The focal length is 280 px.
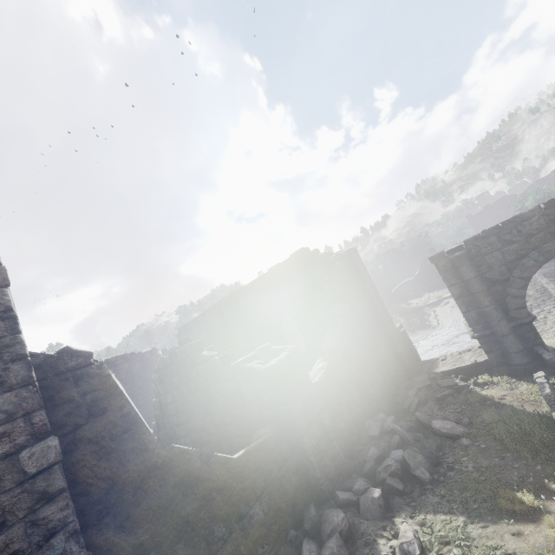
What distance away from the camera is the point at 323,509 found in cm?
610

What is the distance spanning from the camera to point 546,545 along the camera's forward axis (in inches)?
165

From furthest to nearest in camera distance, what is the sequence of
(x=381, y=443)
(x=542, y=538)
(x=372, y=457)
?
(x=381, y=443) → (x=372, y=457) → (x=542, y=538)

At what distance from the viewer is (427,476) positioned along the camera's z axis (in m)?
6.53

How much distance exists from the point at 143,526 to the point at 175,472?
0.76 metres

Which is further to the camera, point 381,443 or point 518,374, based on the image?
point 518,374

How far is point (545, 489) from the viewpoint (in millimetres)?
5156

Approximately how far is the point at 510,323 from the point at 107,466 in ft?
45.0

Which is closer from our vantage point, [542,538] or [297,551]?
[542,538]

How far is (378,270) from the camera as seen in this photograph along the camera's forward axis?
62.9 metres

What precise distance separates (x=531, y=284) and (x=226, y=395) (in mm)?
24835

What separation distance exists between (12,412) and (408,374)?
1524 cm

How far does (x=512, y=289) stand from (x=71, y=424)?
14.2 meters

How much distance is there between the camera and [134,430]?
4.55 m

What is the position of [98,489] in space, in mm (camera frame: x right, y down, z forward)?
(-2550, 3019, 3951)

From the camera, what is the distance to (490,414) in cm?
814

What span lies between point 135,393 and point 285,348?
20.5 m

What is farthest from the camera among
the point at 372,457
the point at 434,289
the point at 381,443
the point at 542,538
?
the point at 434,289

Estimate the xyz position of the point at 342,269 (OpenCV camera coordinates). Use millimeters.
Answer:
(3438, -433, 14570)

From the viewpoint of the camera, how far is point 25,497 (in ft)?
10.6

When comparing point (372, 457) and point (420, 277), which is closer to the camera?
point (372, 457)

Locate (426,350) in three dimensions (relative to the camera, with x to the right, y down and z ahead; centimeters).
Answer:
(1550, 764, 2892)

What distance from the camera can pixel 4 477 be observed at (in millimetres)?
3191
